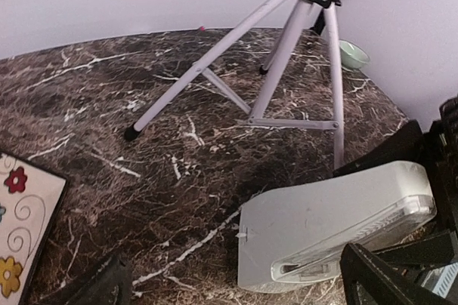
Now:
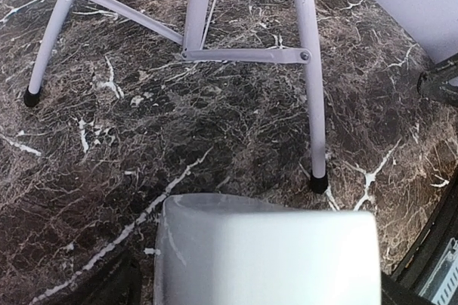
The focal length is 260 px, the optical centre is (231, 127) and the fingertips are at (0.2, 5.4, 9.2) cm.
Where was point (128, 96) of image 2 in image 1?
[208, 145]
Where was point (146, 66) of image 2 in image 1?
[218, 126]
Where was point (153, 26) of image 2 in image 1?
[234, 98]
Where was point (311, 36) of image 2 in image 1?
[339, 111]
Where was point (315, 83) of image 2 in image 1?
[339, 140]
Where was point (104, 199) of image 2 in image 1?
[195, 212]
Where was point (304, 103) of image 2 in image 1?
[324, 160]
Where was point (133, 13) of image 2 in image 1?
[225, 88]
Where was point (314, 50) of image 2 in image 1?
[340, 121]
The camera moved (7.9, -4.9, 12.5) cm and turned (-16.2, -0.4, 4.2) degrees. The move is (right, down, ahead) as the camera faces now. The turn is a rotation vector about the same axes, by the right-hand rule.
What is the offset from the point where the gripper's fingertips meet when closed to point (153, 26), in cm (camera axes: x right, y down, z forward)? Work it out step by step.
In image 1: (234, 98)
Lens distortion: too large to triangulate
Depth ≈ 23.7 cm
Right of the camera ≈ -7.7 cm
Down from the camera ≈ -10.0 cm
From the fingertips = (right, down, depth) − fingertips = (-7.7, -10.0, 23.7) − (0.2, 5.4, 9.2) = (-7.9, -15.4, 14.5) cm
Between the fingers? no
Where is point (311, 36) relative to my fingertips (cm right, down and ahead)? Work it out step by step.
In image 1: (339, 111)
Lens distortion: too large to triangulate
Depth ≈ 15.8 cm
Right of the camera ≈ 5.3 cm
Down from the camera ≈ -5.9 cm
From the fingertips = (right, down, depth) − fingertips = (5.3, -5.9, 15.8) − (0.2, 5.4, 9.2) = (5.1, -11.3, 6.6) cm
Between the fingers? no
